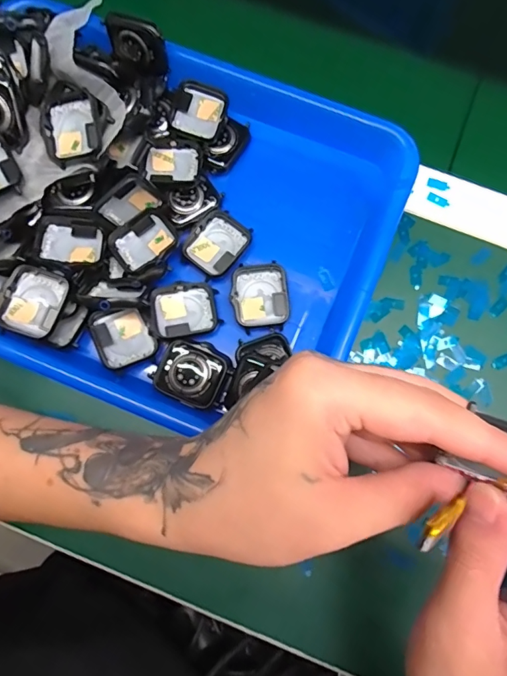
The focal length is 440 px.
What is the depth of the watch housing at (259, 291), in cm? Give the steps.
Edges: (258, 264), (258, 327)
Real span ≈ 4.4 cm
Apparent span = 327 − 264 = 63 px
Distance from the camera = focal length × real span ÷ apparent span = 440 × 4.4 ÷ 63 = 30.7 cm
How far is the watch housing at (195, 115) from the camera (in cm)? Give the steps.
Edges: (173, 103), (224, 120)
Real span ≈ 3.9 cm
Apparent span = √((224 − 173)² + (120 − 103)²) = 54 px
Distance from the camera = focal length × real span ÷ apparent span = 440 × 3.9 ÷ 54 = 31.8 cm
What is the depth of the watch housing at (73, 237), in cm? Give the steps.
Edges: (34, 240), (105, 240)
Real span ≈ 4.7 cm
Apparent span = 105 − 34 = 71 px
Distance from the camera = focal length × real span ÷ apparent span = 440 × 4.7 ÷ 71 = 29.1 cm
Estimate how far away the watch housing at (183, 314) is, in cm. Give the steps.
Edges: (151, 312), (217, 312)
Real span ≈ 4.5 cm
Apparent span = 217 − 151 = 66 px
Distance from the camera = focal length × real span ÷ apparent span = 440 × 4.5 ÷ 66 = 30.0 cm
